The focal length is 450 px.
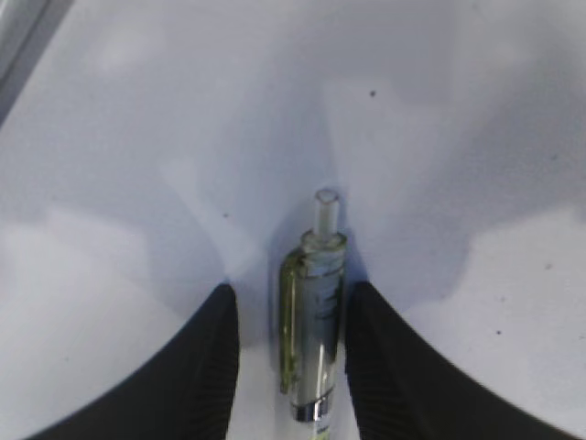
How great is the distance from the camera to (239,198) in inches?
4.20

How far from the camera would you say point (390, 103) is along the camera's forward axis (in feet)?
0.323

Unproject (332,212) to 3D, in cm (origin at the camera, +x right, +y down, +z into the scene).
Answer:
(0.9, 0.2, 10.7)

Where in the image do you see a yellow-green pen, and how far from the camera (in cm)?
(312, 311), 10.9 cm

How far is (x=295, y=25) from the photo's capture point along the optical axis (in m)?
0.093

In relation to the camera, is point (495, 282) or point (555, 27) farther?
point (495, 282)

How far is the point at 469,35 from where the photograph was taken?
0.307ft

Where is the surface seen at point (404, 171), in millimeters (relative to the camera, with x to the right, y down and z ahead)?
(25, -7, 104)

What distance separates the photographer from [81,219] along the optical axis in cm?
10.9

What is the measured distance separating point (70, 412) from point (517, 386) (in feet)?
0.425

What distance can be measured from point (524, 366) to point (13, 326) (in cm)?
13.9

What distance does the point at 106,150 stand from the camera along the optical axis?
103mm

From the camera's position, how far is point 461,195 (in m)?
0.106

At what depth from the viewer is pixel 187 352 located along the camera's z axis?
8.4cm

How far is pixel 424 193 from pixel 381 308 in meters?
0.029

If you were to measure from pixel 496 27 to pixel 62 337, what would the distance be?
130 mm

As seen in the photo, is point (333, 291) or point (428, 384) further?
point (333, 291)
